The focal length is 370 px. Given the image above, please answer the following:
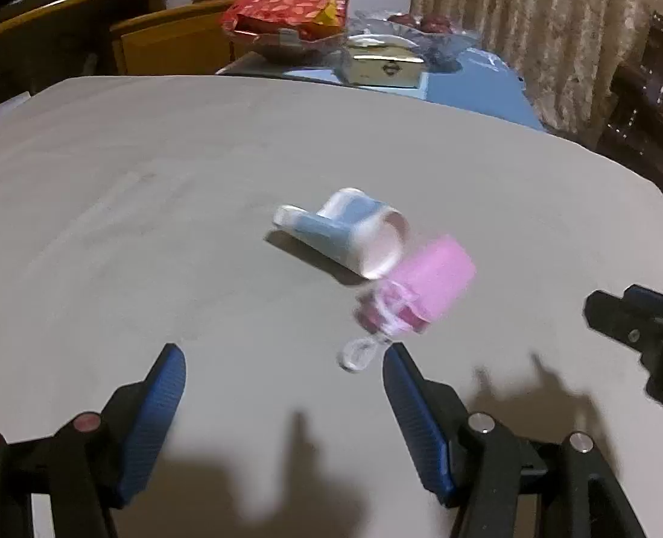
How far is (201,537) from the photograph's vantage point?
0.14 metres

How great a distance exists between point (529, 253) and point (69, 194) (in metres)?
0.46

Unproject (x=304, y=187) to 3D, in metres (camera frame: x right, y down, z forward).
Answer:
(-0.024, -0.076, 0.337)

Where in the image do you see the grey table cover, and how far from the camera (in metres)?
(102, 238), 0.273 metres

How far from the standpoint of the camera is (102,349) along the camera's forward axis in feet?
0.67

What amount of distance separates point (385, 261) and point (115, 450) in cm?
22.1

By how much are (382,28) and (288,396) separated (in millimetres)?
676

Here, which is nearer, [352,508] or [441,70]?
[352,508]

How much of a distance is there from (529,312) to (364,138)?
265mm

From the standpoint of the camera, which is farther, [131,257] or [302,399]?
[131,257]

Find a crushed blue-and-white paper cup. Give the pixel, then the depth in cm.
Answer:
(346, 232), 23.7 cm

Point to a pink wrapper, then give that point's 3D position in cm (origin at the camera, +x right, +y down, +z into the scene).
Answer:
(428, 282), at (6.3, 0.9, 23.4)

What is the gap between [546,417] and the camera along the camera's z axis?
19.6 cm

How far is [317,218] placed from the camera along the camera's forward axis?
254mm

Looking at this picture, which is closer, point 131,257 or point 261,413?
point 261,413

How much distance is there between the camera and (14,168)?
352 mm

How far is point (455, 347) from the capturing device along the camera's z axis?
230 mm

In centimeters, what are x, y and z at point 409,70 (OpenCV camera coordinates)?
(13.2, -31.1, 51.9)

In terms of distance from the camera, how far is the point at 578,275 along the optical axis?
284mm

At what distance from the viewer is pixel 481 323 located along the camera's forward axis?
0.24m
